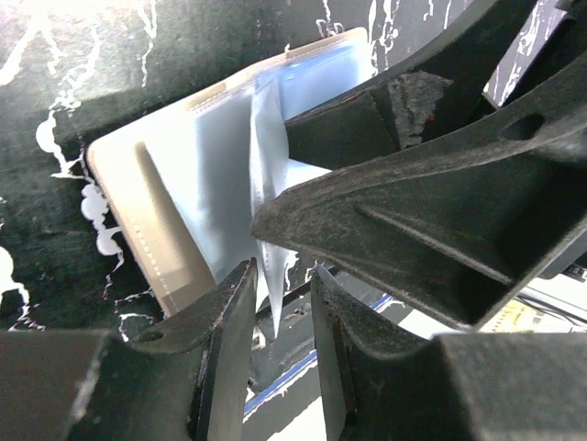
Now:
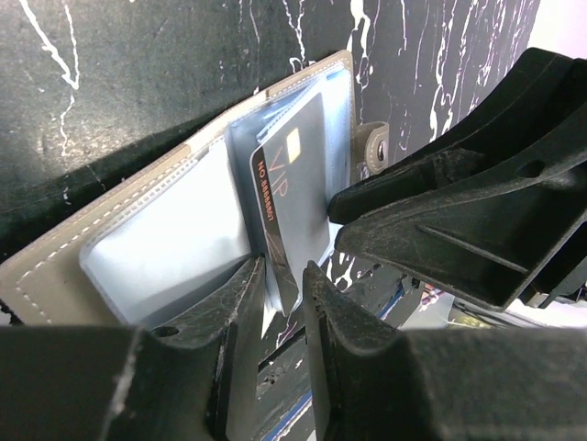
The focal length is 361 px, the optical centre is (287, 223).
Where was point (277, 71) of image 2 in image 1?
[305, 30]
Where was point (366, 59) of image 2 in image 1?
[390, 23]
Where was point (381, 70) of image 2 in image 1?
[405, 34]
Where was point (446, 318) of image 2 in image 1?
hidden
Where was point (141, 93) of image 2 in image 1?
[197, 43]
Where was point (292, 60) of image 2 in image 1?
[318, 21]
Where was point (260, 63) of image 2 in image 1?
[290, 23]
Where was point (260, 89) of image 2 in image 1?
[289, 46]
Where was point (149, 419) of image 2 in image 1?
on the gripper
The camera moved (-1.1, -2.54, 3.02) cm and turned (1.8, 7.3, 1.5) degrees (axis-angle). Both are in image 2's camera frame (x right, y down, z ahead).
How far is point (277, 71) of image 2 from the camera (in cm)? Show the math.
Same point in image 1: (305, 30)
Lens distortion: small
With the camera's turn undone = (305, 30) rotated by (-1.8, -7.3, -1.5) degrees = (254, 44)
Parallax in y = 44 - 71 = -27 px
Pixels from centre = 44 - 223 = -179 px
Depth = (focal length × move down - pixels from centre × move ahead) / parallax = (361 × (-2.54) - (-179) × 3.02) / (-27) = (-916.94 - (-540.58)) / (-27) = -376.36 / (-27) = 13.9 cm
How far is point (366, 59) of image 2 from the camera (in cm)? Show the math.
Same point in image 1: (390, 23)
Lens distortion: small
With the camera's turn undone = (390, 23) rotated by (-1.8, -7.3, -1.5) degrees = (336, 41)
Parallax in x = 336 - 366 = -30 px
Pixels from centre = 336 - 287 = 49 px
Depth = (focal length × move right - pixels from centre × move ahead) / parallax = (361 × (-1.1) - 49 × 3.02) / (-30) = (-397.1 - 147.98) / (-30) = -545.08 / (-30) = 18.2 cm
